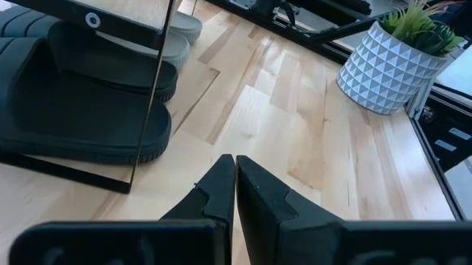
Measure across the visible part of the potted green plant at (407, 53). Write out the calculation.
True size: about 13.5 cm
Opposite edges: (372, 27), (434, 74)
Size in pixels = sqrt((434 - 372)^2 + (74 - 27)^2) = 78 px
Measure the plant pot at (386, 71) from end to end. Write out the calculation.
True size: about 13.5 cm
Opposite edges: (355, 49), (417, 91)
Size in pixels = sqrt((417 - 355)^2 + (91 - 49)^2) = 75 px
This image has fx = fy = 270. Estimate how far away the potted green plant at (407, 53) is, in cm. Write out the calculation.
Depth = focal length * true size / size in pixels = 270 * 13.5 / 78 = 46.7 cm
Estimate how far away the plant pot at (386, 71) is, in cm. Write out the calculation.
Depth = focal length * true size / size in pixels = 270 * 13.5 / 75 = 48.6 cm
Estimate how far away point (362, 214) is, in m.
0.326
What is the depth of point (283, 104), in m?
0.444
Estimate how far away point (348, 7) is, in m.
0.871
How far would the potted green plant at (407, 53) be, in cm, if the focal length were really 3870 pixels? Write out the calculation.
Depth = focal length * true size / size in pixels = 3870 * 13.5 / 78 = 669.8 cm
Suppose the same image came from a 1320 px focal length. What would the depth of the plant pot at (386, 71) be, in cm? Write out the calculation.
Depth = focal length * true size / size in pixels = 1320 * 13.5 / 75 = 237.6 cm
